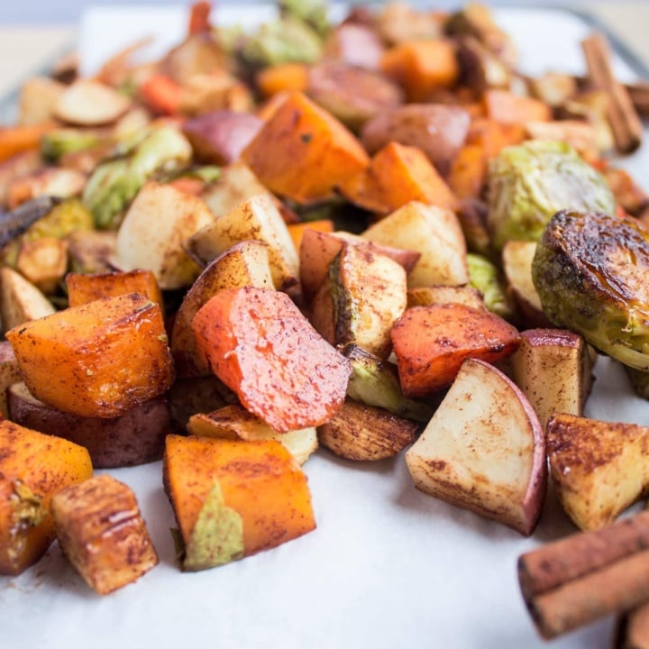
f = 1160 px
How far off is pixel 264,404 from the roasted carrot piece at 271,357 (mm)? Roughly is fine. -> 11 mm.
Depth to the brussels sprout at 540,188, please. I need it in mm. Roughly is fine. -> 313 mm.
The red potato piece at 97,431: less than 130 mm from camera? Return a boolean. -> False
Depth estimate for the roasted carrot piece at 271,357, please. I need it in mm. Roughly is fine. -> 255 mm.
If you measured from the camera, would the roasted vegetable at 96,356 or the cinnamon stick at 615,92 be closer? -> The roasted vegetable.
